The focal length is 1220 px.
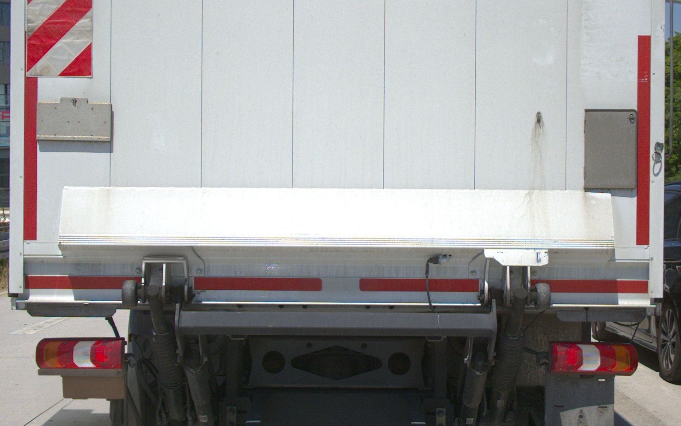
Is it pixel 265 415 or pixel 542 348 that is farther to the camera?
pixel 542 348

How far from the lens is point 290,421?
16.9ft

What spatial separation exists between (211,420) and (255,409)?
0.20m

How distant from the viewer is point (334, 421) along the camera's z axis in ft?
17.2

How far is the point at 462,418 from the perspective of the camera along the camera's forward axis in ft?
16.8

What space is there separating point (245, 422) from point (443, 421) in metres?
0.84

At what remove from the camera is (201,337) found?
690cm

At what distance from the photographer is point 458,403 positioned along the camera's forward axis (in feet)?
16.0

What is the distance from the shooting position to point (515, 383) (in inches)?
230

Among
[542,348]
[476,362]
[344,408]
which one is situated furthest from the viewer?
[476,362]

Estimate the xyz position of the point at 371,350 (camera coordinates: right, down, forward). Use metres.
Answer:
(0.14, 0.60, 5.18)

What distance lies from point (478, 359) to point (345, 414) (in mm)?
1829

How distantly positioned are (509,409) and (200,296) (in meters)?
1.36

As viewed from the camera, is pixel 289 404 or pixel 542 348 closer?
pixel 289 404

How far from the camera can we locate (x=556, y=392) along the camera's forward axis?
574cm

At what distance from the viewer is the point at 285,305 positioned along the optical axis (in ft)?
15.4

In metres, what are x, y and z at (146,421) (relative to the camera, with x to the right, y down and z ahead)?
(-0.80, 0.88, 5.06)

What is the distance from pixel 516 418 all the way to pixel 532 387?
29.8 inches

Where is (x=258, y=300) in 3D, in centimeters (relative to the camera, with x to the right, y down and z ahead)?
(-30, 35, 464)

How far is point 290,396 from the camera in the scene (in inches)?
206

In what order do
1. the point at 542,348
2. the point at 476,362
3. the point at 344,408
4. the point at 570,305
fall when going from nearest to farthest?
the point at 570,305 → the point at 344,408 → the point at 542,348 → the point at 476,362

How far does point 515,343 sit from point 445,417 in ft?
2.92

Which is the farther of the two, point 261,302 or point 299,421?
point 299,421
